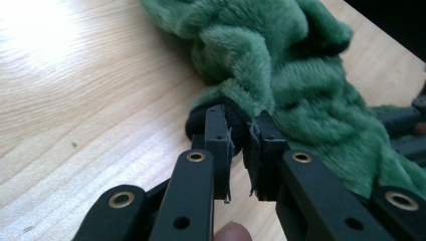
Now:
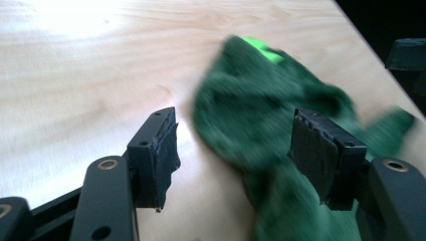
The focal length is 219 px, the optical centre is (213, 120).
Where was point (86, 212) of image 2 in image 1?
on the gripper
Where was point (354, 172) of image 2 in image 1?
on the gripper
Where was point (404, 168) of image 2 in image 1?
on the gripper
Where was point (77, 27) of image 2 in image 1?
out of view
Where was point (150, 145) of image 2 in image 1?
on the gripper
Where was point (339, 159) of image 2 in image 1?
on the gripper
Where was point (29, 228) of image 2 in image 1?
on the gripper
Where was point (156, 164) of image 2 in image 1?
on the gripper
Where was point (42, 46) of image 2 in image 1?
out of view
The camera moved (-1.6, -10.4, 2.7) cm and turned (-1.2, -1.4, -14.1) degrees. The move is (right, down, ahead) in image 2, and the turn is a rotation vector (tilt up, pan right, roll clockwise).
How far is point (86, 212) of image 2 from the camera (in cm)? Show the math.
Same point in image 1: it moves with the camera, so can't triangulate
Estimated depth ~ 4.9 cm
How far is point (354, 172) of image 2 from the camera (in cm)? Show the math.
Same point in image 1: it moves with the camera, so can't triangulate
Estimated depth ~ 6.9 cm
